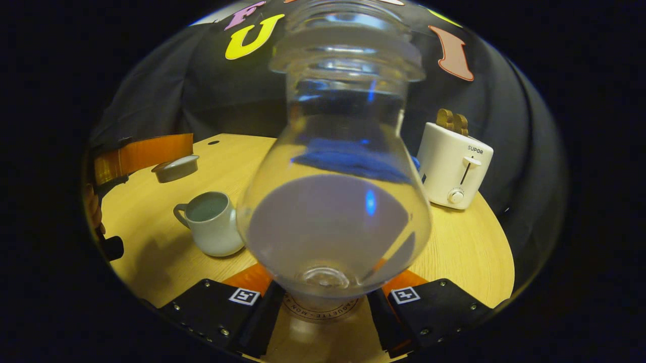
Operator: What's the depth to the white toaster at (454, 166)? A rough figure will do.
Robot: 8 in
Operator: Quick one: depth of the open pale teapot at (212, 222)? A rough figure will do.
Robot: 5 in
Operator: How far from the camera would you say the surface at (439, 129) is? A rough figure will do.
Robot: 8 in
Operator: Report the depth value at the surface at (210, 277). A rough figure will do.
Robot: 5 in
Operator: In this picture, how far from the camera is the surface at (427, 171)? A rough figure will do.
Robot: 10 in
